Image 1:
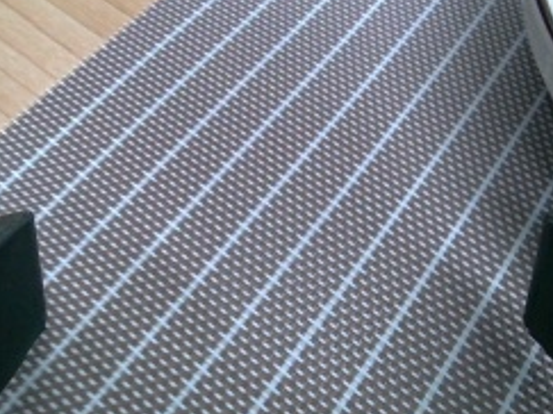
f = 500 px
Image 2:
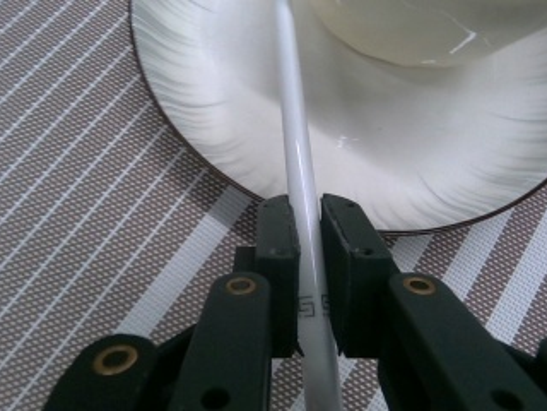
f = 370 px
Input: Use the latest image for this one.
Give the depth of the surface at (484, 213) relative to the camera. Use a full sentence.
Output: The surface at (484, 213) has a depth from the camera of 119 mm.
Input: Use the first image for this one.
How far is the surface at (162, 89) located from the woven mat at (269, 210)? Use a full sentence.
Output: The straight-line distance between the surface at (162, 89) and the woven mat at (269, 210) is 44 mm.
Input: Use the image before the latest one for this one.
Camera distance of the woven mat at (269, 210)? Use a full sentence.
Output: The camera is separated from the woven mat at (269, 210) by 114 mm.
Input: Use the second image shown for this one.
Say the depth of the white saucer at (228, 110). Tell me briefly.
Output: The white saucer at (228, 110) sits 149 mm from the camera.
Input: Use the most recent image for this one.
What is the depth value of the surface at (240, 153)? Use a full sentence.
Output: By my estimate, the surface at (240, 153) is 140 mm from the camera.
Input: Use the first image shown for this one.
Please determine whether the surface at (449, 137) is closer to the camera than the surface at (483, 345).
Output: no
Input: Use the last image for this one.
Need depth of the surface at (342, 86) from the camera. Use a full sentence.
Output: The distance from the camera to the surface at (342, 86) is 157 mm.
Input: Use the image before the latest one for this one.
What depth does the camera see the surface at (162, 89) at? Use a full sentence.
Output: Looking through the camera, the surface at (162, 89) is about 127 mm away.
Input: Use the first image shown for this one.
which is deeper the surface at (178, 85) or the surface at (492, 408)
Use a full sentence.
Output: For the surface at (178, 85) versus the surface at (492, 408), the deeper object is the surface at (178, 85).
